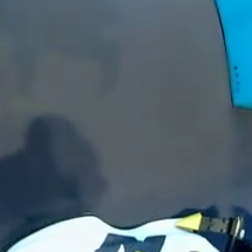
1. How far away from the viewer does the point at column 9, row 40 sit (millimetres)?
286 millimetres
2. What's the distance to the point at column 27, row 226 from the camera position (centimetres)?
28 centimetres
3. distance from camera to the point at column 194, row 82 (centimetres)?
39 centimetres
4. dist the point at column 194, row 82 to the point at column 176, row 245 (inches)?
9 inches
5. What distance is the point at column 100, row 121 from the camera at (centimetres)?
32 centimetres
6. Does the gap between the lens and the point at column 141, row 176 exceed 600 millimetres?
no
